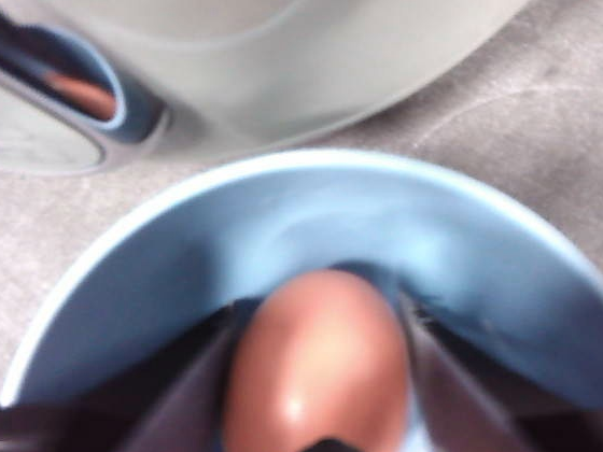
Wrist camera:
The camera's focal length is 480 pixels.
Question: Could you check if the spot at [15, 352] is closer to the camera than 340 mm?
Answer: Yes.

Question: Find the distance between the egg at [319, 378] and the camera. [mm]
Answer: From where the picture was taken, the egg at [319, 378] is about 101 mm away.

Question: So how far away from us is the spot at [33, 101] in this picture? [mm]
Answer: The spot at [33, 101] appears at a camera distance of 71 mm.

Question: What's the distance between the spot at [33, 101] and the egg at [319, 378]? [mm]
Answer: A straight line from the spot at [33, 101] to the egg at [319, 378] would be 72 mm long.

